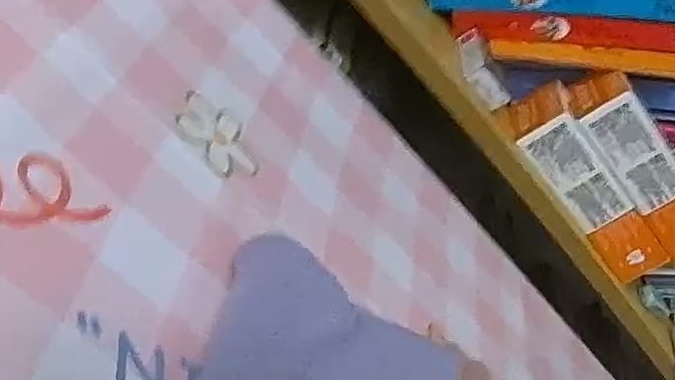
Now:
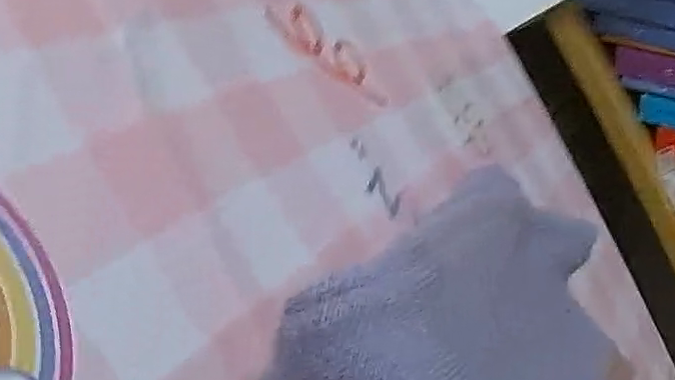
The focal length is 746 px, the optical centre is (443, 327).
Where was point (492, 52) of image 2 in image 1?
[236, 6]
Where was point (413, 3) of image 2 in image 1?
[119, 5]
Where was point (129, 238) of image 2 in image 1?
out of view
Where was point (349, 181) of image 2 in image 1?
out of view
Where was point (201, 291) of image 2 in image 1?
out of view
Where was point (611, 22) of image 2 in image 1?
out of view
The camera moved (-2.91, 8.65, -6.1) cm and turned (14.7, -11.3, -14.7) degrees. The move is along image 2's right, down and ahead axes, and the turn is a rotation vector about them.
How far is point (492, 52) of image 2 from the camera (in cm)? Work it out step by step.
Same point in image 1: (236, 6)
Lens distortion: too large to triangulate
Depth ~ 42.0 cm
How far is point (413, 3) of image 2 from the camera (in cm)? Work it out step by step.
Same point in image 1: (119, 5)
Lens distortion: too large to triangulate
Depth ~ 34.5 cm
